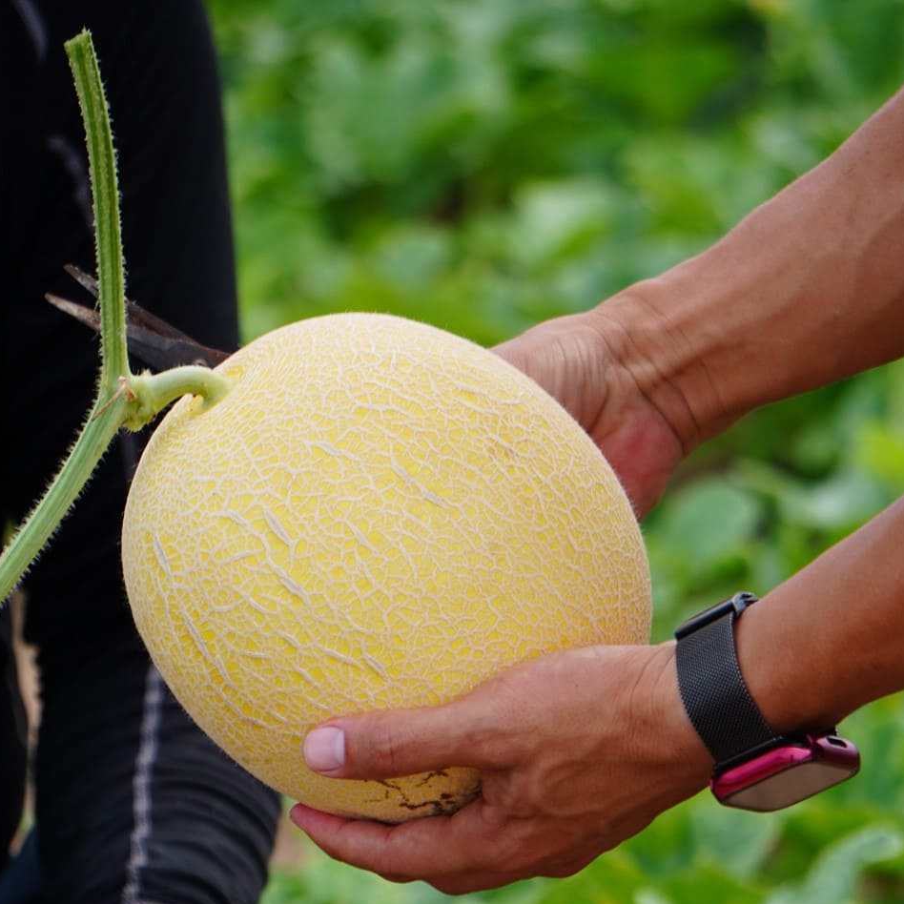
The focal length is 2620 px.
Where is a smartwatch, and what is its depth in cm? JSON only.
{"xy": [745, 727], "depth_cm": 73.1}
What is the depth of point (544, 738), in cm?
72.9
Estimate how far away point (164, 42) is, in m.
0.838
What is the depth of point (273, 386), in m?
0.742
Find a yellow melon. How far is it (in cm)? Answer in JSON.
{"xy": [367, 542], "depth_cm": 72.2}
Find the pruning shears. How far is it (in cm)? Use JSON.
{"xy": [142, 330], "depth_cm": 76.3}
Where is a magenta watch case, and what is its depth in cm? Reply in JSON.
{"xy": [787, 771], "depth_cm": 73.6}
